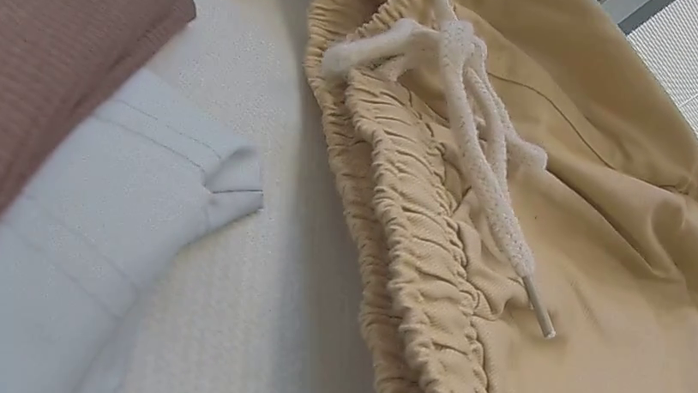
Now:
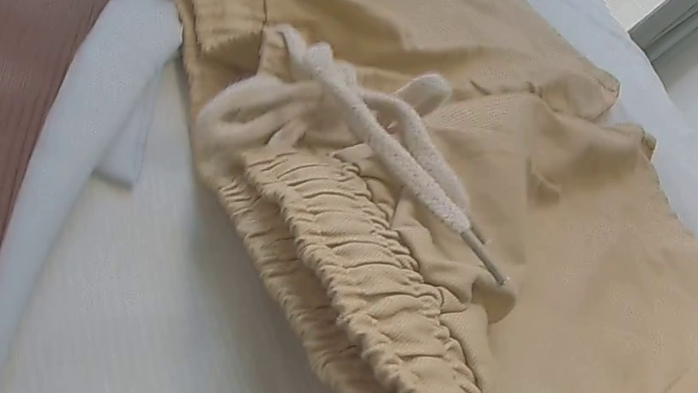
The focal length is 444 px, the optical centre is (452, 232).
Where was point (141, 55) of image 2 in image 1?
[99, 269]
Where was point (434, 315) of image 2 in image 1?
moved
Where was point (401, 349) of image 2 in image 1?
moved
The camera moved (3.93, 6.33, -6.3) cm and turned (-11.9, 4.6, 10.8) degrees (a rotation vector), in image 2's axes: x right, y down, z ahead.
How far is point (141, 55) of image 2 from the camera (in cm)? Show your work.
Match in image 1: (99, 269)
Lens distortion: too large to triangulate
Depth: about 12.2 cm
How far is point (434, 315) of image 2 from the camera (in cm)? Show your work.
Match in image 1: it moved, so can't triangulate
Depth: about 9.5 cm
